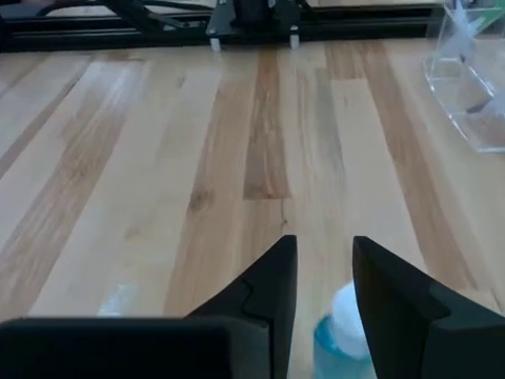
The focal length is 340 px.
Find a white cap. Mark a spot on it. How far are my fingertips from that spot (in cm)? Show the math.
Where the fingertips would meet: at (326, 248), depth ≈ 10.9 cm
White cap: at (347, 331), depth ≈ 12.1 cm
Ahead = object depth - fingertip depth = 12.1 - 10.9 = 1.2 cm
Right of the fingertips ≈ 0.9 cm
Down from the fingertips ≈ 3.2 cm
Straight-line distance = √(ahead² + right² + down²) = √(1.2² + 0.9² + 3.2²) = 3.5 cm
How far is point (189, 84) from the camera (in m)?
0.407
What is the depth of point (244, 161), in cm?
31.2
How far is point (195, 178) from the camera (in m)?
0.298
